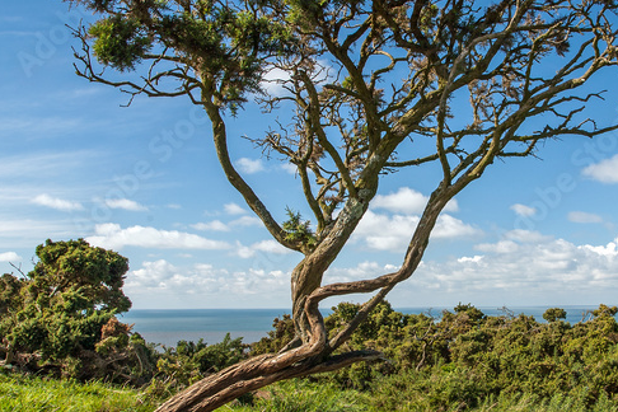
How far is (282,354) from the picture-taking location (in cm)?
541

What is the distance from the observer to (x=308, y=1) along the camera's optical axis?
196 inches

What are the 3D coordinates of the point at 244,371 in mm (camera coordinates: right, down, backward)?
(-491, 1354, -5387)

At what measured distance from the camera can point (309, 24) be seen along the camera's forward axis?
5222 mm

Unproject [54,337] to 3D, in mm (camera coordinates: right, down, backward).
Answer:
(-4096, 2186, -11524)

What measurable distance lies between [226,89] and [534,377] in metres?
7.16

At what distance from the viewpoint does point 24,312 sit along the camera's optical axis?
1254 centimetres

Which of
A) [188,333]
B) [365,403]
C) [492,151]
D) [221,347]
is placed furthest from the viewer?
[188,333]

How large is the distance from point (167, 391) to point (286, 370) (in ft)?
13.1

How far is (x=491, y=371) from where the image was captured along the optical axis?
10.7 m

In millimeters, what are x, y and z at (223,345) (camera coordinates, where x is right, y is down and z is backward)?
(-1486, 2544, -12134)

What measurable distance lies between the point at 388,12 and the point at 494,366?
757 centimetres

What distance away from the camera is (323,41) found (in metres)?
5.50

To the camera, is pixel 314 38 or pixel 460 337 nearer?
pixel 314 38

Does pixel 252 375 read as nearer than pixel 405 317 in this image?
Yes

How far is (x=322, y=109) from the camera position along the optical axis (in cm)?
659

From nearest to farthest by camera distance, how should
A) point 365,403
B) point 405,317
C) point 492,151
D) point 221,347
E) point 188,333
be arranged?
point 492,151 < point 365,403 < point 221,347 < point 405,317 < point 188,333

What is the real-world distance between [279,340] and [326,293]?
25.1 feet

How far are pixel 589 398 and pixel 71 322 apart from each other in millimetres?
8549

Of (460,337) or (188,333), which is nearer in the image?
(460,337)

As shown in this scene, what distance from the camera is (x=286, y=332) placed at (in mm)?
13024

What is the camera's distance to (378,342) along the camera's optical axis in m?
13.2

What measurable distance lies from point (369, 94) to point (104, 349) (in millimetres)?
8018
